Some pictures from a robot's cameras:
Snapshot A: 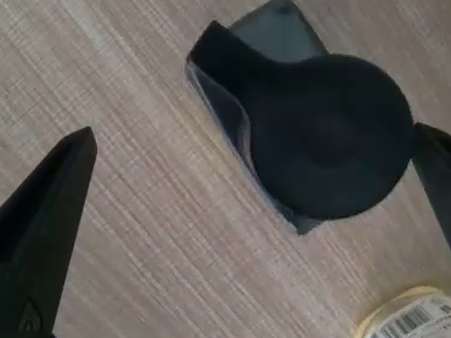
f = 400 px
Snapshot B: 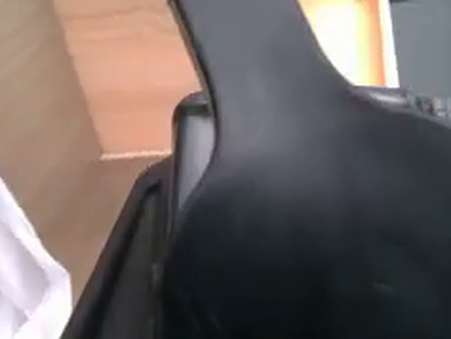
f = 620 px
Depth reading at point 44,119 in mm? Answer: 773 millimetres
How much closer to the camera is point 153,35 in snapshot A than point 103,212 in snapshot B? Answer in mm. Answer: 726 millimetres
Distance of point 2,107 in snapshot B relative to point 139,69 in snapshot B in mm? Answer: 208 millimetres
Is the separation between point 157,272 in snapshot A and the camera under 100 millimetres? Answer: No
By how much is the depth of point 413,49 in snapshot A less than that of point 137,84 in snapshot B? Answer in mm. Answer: 645 millimetres
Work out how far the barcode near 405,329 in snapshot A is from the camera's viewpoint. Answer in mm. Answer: 209 millimetres
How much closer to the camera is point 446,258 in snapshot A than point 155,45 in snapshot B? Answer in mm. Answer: 588 millimetres
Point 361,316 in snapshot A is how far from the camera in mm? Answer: 228 millimetres
